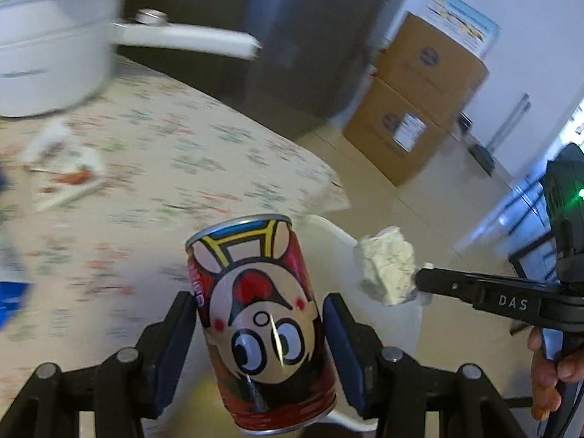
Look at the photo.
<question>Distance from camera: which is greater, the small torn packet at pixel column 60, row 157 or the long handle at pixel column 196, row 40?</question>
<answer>long handle</answer>
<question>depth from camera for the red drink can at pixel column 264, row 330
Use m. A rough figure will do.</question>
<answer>0.09</answer>
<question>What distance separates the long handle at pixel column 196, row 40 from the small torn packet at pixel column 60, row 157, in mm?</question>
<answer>247</answer>
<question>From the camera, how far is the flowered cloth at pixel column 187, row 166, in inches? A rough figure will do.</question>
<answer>12</answer>
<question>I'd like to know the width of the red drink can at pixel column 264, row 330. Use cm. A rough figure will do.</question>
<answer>4</answer>
